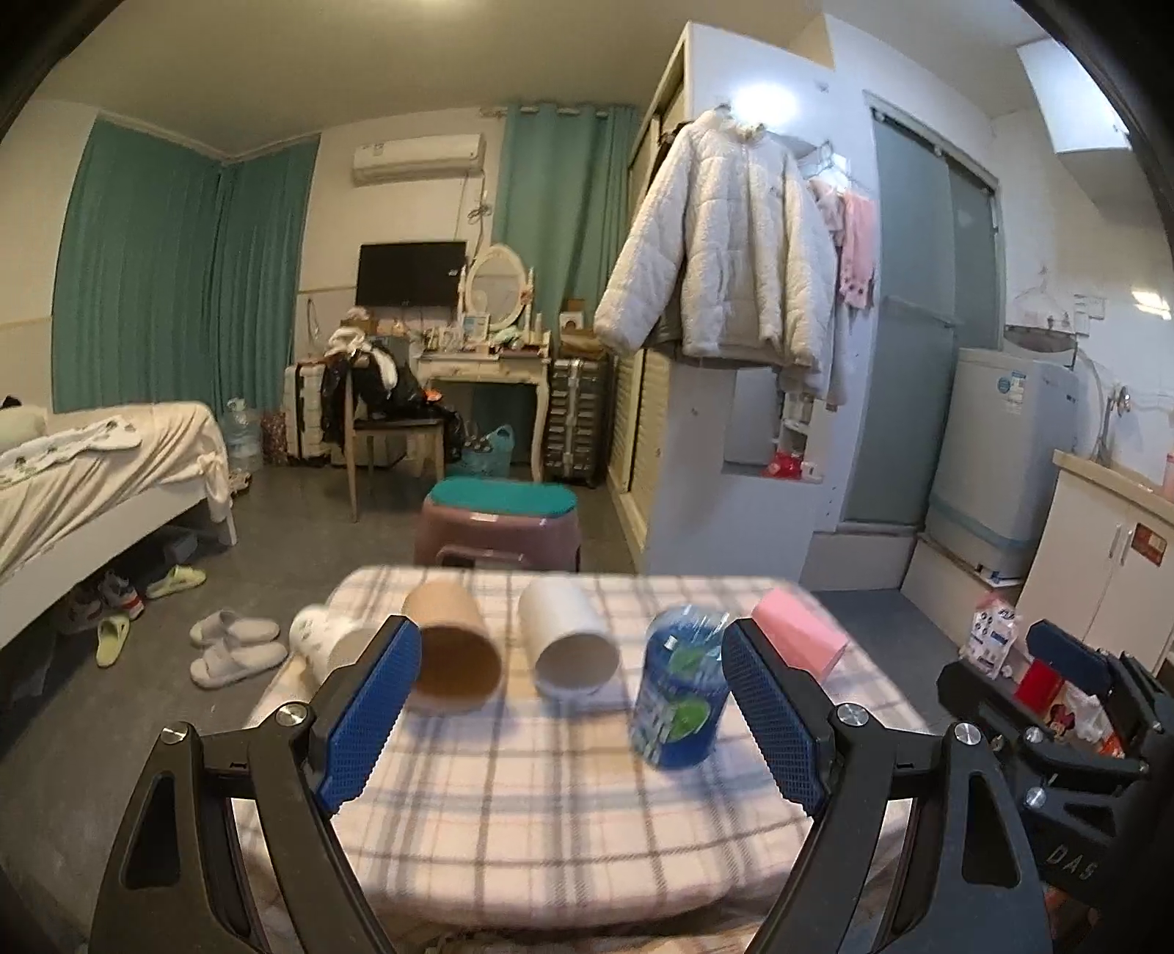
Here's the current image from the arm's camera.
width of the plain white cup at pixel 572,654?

69 mm

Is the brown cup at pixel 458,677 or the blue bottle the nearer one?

The blue bottle

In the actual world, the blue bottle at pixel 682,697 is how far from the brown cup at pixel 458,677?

190 mm

